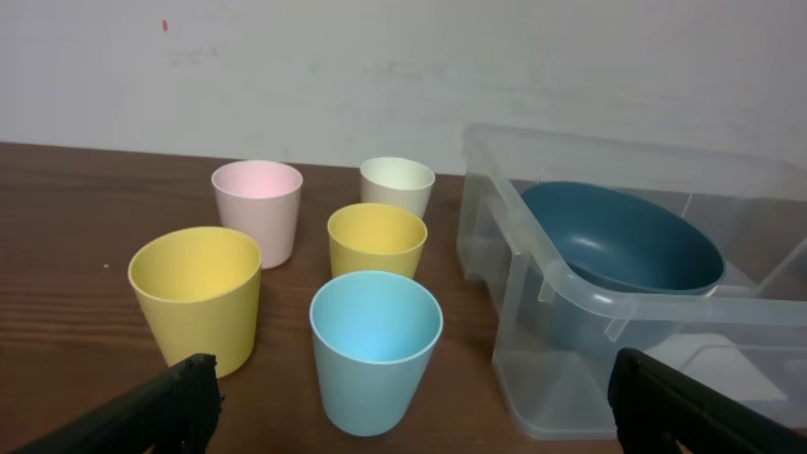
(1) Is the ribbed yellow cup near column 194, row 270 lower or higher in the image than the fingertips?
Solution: Higher
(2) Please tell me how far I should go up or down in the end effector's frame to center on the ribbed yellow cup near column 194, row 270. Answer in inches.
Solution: Down 3.3 in
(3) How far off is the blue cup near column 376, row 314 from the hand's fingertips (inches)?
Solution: About 7.2 in
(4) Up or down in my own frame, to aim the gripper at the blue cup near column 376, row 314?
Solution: Down
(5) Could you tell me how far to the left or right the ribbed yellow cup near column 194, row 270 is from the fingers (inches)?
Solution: Left 6.0 in
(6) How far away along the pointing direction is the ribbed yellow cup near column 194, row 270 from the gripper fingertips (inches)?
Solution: About 7.0 in
